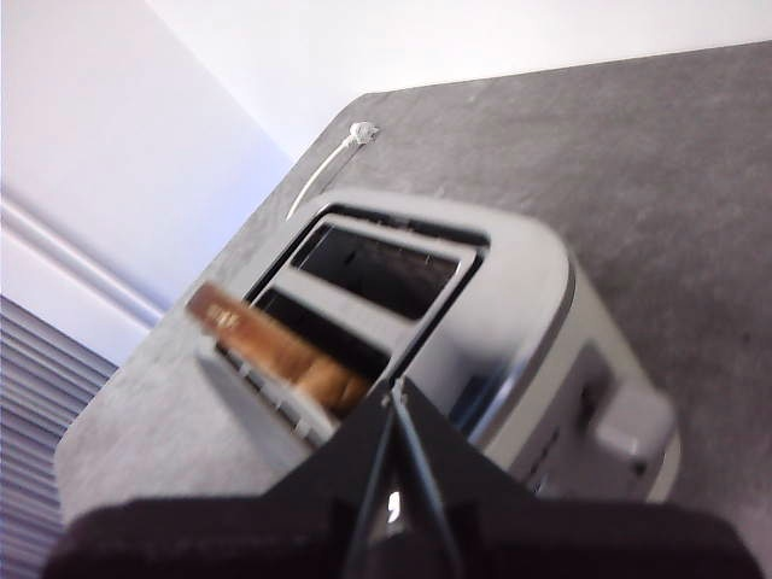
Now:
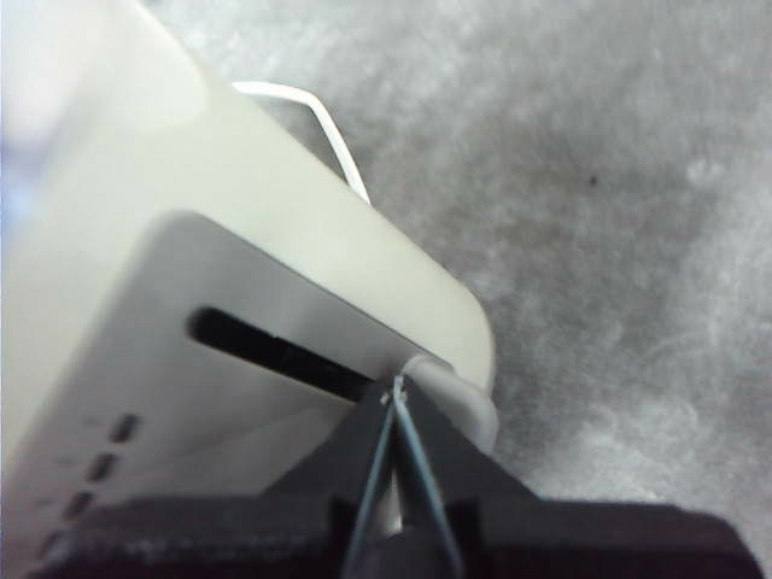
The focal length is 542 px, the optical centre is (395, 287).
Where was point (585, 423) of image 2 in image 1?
[742, 500]
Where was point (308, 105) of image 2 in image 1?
hidden
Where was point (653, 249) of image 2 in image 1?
out of view
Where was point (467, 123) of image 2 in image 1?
[644, 284]
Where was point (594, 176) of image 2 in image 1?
[747, 336]
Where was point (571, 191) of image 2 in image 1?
[729, 342]
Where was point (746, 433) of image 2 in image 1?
out of view
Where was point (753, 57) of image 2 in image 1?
out of view
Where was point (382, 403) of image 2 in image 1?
on the gripper
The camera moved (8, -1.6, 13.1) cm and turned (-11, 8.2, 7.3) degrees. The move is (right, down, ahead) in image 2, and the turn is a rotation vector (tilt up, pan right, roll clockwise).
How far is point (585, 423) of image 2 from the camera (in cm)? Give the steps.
In image 1: (742, 500)
Lens distortion: small
Corrected for the turn = (742, 500) rotated by (11, -8.2, -7.3) degrees = (643, 341)
Parallax in y = 341 − 423 = -82 px
Pixels from centre = 341 − 287 = 54 px
Depth = (focal length × move down − pixels from centre × move ahead) / parallax = (542 × (-1.6) − 54 × 13.1) / (-82) = (-867.2 − 707.4) / (-82) = -1574.6 / (-82) = 19.2 cm
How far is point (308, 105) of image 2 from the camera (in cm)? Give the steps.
In image 1: hidden, so can't triangulate
Depth by eye ≈ 37.3 cm
